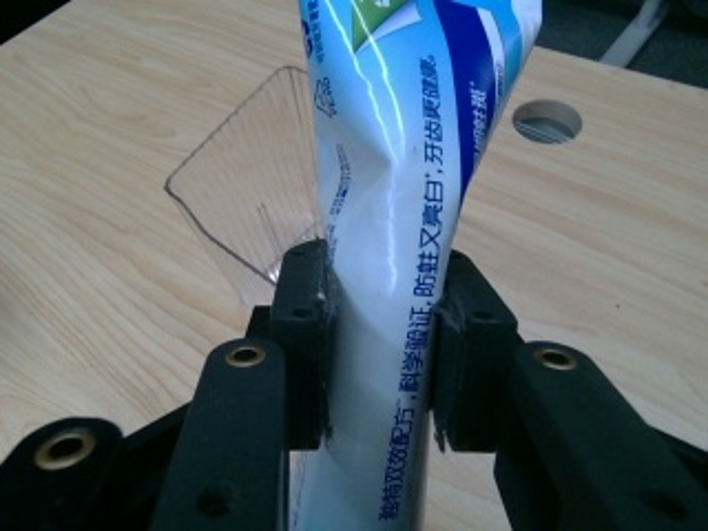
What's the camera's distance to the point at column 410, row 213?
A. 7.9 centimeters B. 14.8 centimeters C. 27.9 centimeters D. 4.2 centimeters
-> A
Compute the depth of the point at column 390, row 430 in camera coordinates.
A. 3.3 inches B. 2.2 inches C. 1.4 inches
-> A
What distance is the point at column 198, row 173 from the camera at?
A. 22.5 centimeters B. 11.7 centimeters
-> A
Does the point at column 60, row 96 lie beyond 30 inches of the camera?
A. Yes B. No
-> B
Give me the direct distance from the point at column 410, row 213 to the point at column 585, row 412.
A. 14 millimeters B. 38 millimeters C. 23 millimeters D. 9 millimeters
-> B
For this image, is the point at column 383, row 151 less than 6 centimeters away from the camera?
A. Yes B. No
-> B
